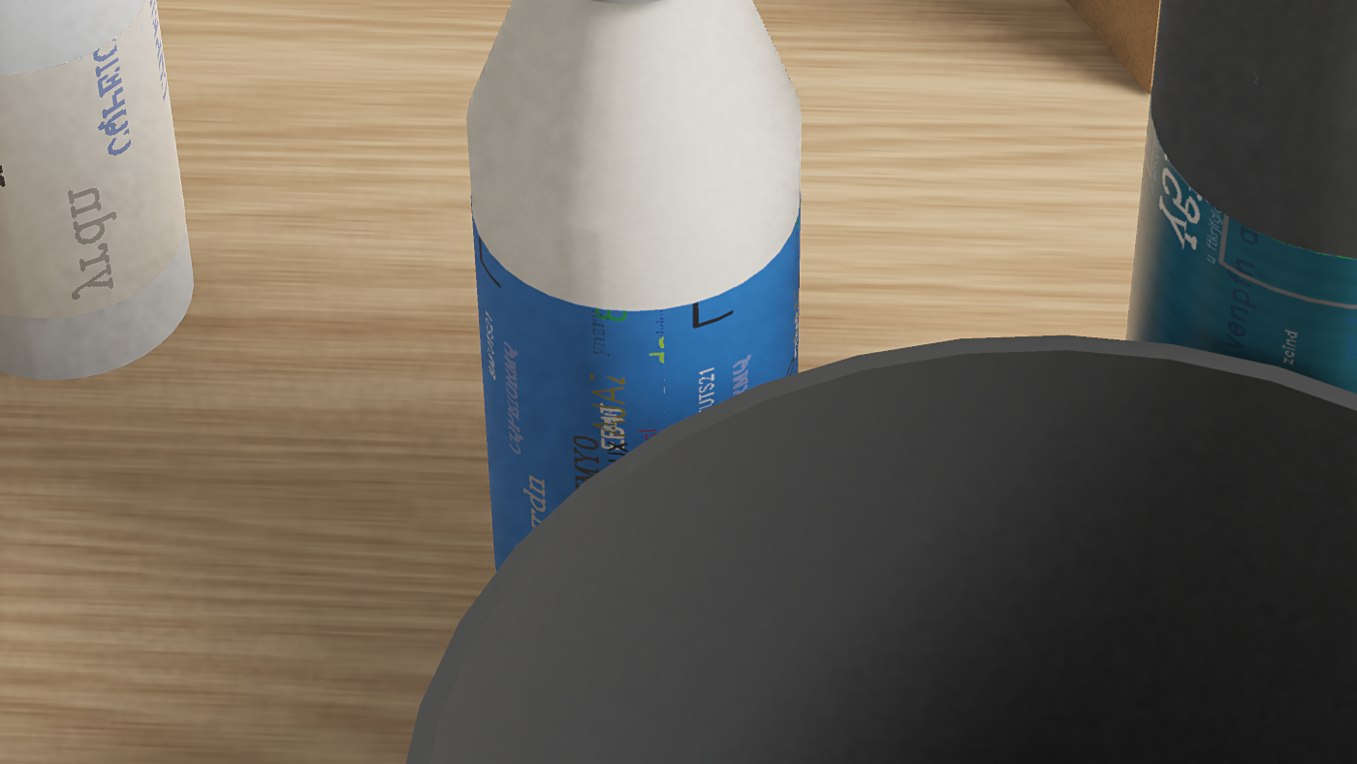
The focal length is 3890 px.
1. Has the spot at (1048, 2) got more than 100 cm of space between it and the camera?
No.
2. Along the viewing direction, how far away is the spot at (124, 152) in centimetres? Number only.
64.2
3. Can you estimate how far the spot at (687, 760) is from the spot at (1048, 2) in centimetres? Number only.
21.9
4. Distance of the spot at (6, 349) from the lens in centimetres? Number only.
66.7
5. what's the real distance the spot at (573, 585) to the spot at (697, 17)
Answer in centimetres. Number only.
7.9
